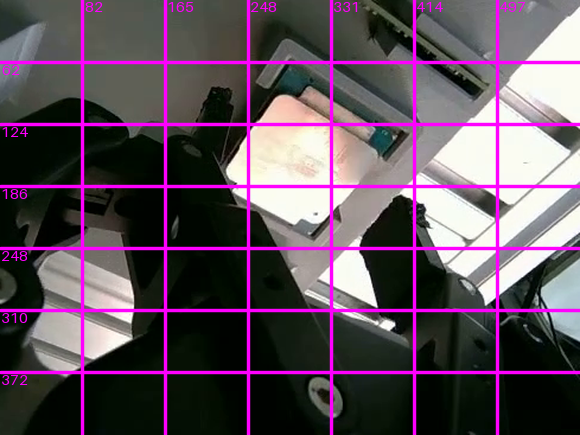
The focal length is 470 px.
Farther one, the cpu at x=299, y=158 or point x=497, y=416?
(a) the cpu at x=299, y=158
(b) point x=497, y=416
(a) the cpu at x=299, y=158
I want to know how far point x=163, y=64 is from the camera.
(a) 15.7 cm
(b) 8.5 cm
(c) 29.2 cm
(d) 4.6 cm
(a) 15.7 cm
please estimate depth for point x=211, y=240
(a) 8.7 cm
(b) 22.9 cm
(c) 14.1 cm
(a) 8.7 cm
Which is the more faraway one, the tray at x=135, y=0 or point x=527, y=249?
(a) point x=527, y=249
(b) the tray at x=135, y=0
(a) point x=527, y=249
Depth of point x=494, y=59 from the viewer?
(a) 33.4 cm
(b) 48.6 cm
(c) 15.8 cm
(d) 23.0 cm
(c) 15.8 cm
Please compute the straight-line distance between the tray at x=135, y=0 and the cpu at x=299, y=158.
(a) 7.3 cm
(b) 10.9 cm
(a) 7.3 cm
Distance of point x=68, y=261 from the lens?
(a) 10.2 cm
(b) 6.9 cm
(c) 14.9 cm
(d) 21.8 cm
(d) 21.8 cm
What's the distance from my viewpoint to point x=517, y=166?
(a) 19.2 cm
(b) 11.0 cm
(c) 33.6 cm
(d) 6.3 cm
(a) 19.2 cm
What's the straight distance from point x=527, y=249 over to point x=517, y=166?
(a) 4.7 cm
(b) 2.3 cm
(a) 4.7 cm
